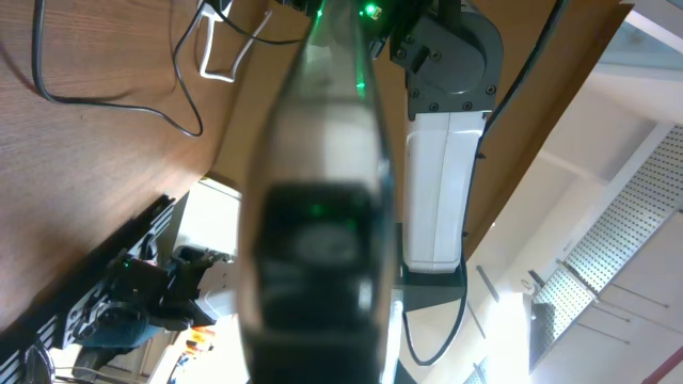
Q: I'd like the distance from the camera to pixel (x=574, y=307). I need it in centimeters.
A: 195.4 centimeters
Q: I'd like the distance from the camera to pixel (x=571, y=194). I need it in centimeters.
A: 239.5 centimeters
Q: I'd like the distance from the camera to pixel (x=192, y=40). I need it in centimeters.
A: 48.1 centimeters
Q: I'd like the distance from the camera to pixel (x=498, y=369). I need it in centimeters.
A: 237.2 centimeters
